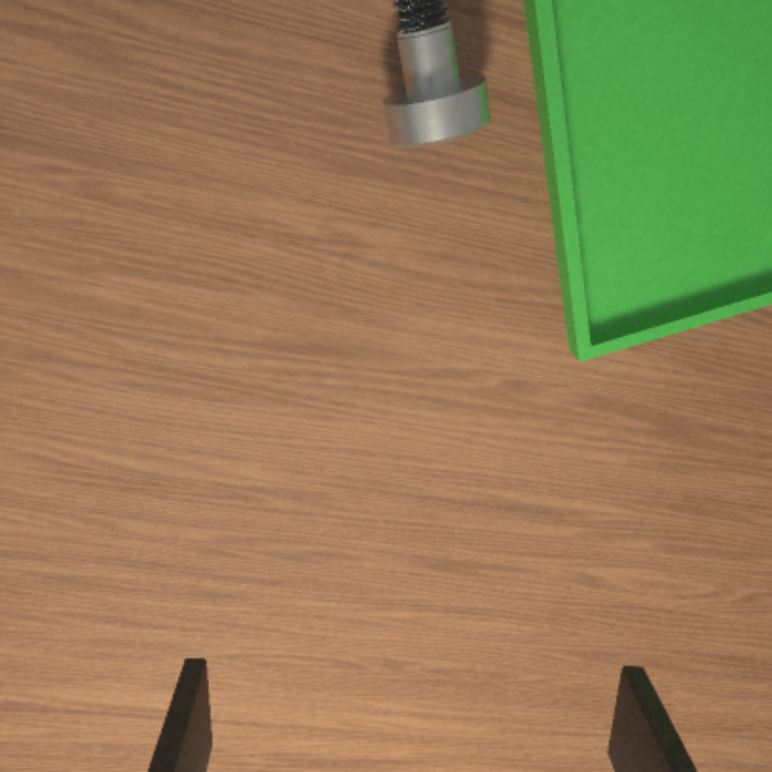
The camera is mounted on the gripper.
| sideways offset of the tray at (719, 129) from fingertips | 13.7 cm right |
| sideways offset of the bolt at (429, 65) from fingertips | 1.4 cm right |
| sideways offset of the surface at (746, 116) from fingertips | 14.7 cm right |
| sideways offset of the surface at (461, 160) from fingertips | 3.1 cm right |
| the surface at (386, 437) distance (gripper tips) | 23.6 cm |
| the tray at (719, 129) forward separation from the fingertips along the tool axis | 22.5 cm |
